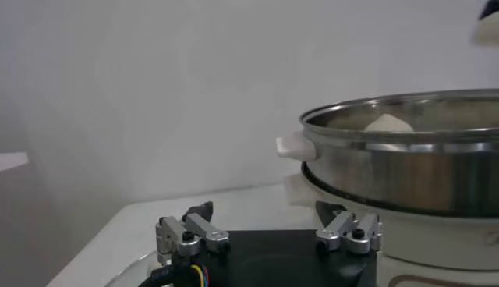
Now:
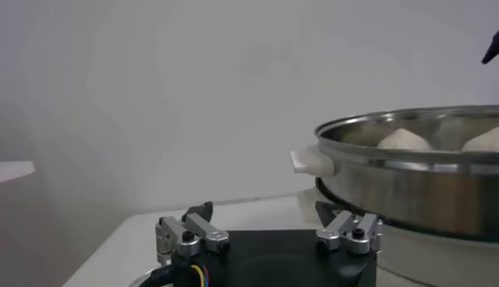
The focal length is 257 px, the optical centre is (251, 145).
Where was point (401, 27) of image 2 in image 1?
[391, 12]
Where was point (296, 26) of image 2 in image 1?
[285, 13]
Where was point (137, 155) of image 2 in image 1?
[129, 146]
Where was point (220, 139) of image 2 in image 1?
[211, 128]
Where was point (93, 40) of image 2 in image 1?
[79, 30]
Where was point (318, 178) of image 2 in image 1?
[303, 164]
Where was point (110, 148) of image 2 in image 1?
[101, 139]
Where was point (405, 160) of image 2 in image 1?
[384, 142]
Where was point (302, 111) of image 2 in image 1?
[292, 98]
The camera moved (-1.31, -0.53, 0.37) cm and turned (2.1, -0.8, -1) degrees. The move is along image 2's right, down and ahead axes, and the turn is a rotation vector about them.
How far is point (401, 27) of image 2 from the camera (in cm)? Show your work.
In image 1: (391, 12)
Lens distortion: small
With the camera's turn undone = (391, 12) rotated by (-2.1, 0.8, 1) degrees = (395, 25)
Shift in x = 395 - 401 = -6 px, too small to triangulate
Depth ≈ 61.1 cm
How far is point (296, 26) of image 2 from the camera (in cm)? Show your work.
In image 1: (285, 13)
Lens distortion: small
With the camera's turn undone = (285, 13) rotated by (-2.1, 0.8, 1) degrees = (290, 25)
Shift in x = 290 - 296 = -6 px, too small to triangulate
Depth ≈ 60.3 cm
